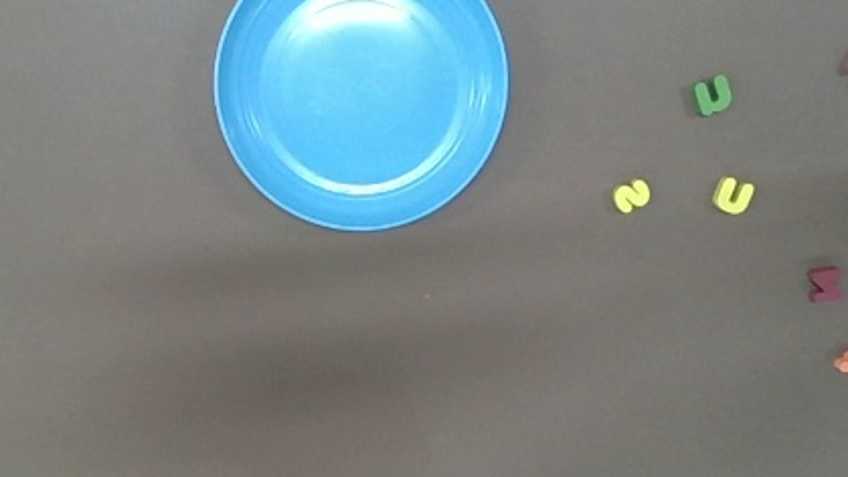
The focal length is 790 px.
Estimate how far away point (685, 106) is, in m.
0.554
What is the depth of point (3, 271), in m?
0.576
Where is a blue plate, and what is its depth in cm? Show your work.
Position in the image: (361, 63)
Edge pixels: (215, 81), (506, 81)
Size in pixels = 506 - 215 = 291 px
Real size ≈ 19.6 cm
Depth = focal length × real size / size in pixels = 790 × 19.6 / 291 = 53.2 cm
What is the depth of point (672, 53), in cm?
54.7
